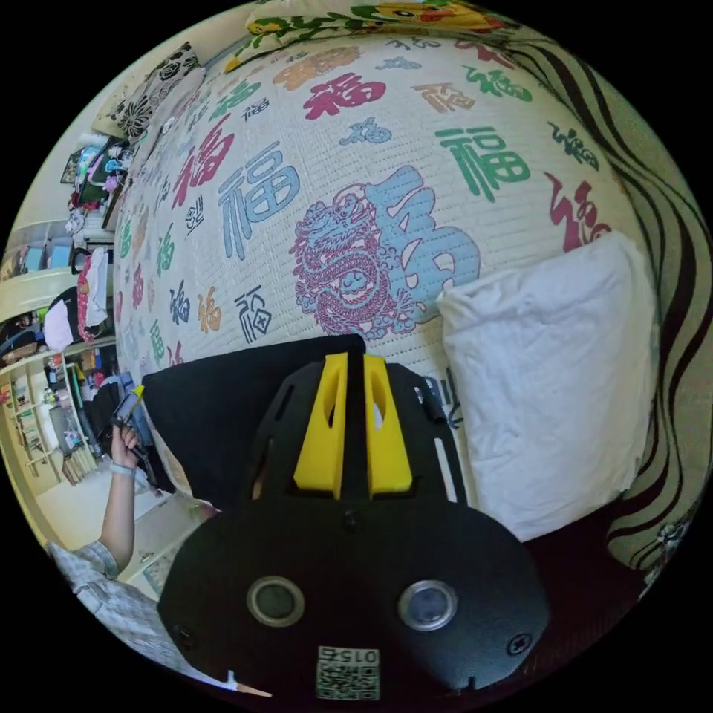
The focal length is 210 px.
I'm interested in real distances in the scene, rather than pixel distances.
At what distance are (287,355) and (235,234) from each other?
6.20 inches

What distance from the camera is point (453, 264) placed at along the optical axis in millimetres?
143

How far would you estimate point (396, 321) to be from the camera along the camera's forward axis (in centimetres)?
16.4

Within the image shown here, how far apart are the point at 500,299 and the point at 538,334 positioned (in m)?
0.048

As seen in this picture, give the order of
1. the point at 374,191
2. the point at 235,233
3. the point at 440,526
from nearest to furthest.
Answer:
the point at 440,526 < the point at 374,191 < the point at 235,233

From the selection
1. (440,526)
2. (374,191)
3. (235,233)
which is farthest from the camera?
(235,233)

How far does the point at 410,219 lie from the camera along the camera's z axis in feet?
0.469

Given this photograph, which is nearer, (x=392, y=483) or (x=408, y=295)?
(x=392, y=483)

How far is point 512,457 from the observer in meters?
0.148

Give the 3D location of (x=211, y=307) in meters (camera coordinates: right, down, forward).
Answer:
(-0.186, -0.071, 0.220)

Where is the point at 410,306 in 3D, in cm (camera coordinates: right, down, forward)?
(4.1, -4.5, 15.9)

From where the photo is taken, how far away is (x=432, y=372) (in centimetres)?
16.5

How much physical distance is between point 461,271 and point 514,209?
0.268 feet

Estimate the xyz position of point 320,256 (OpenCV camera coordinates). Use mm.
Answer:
(-33, -93, 168)

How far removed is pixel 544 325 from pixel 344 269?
0.163m

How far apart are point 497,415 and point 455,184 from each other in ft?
0.634

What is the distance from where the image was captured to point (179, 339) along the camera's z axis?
258 mm

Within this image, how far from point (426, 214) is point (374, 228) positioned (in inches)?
1.76

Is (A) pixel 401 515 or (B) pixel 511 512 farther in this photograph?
(B) pixel 511 512

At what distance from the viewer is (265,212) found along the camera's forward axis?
174 millimetres

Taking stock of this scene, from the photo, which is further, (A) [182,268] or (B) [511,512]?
(A) [182,268]

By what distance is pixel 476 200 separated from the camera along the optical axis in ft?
0.410

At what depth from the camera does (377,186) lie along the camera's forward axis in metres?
0.142
